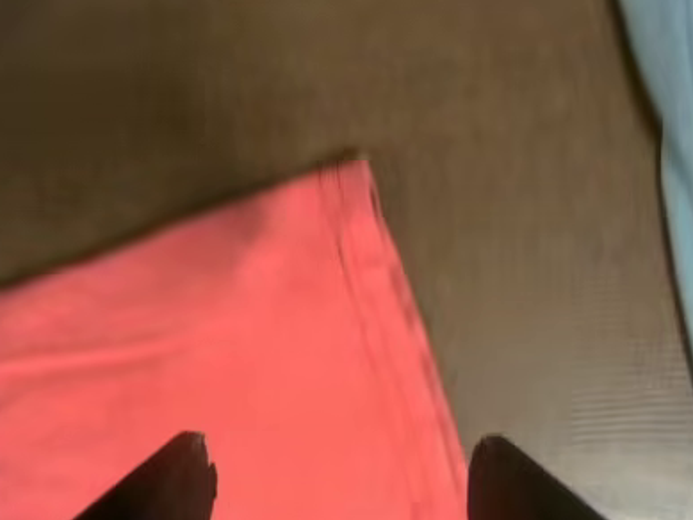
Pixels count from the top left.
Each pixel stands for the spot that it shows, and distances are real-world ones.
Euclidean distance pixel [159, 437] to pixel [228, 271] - 2.4 inches.
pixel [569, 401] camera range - 7.4 inches.
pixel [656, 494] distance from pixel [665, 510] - 0.2 inches.
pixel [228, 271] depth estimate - 7.7 inches.
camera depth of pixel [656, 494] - 7.3 inches.
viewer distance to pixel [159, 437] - 7.7 inches.
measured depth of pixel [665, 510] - 7.3 inches.
